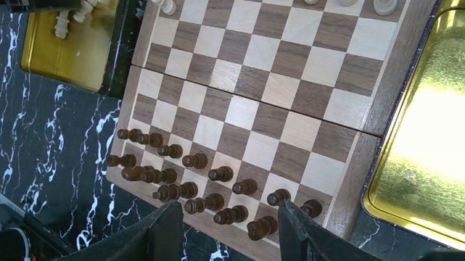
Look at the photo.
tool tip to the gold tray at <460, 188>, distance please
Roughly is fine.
20cm
